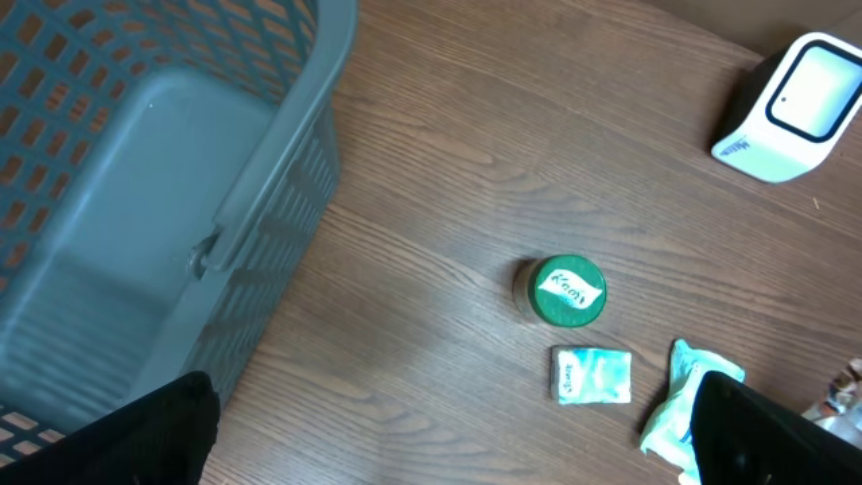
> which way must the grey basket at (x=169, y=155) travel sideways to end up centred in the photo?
right
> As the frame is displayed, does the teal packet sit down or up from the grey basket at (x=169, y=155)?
down
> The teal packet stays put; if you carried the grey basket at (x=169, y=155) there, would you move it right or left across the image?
right
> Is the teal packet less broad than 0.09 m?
Yep.
